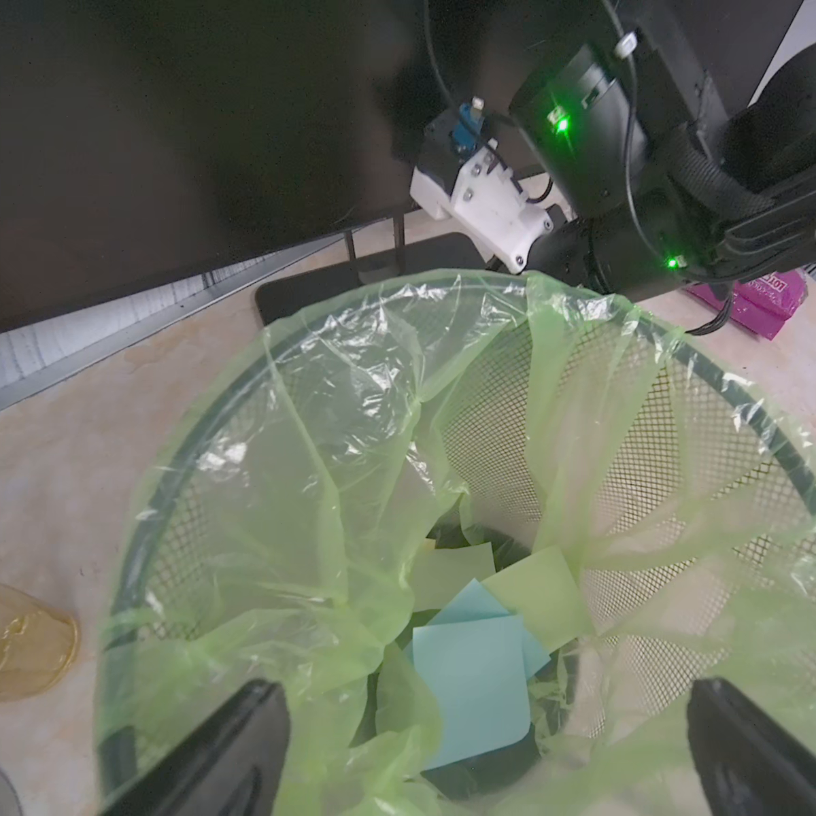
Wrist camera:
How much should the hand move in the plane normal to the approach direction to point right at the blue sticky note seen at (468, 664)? 0.001 m right / 0.165 m down
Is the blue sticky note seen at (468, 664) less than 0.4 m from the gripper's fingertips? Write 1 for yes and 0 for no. 1
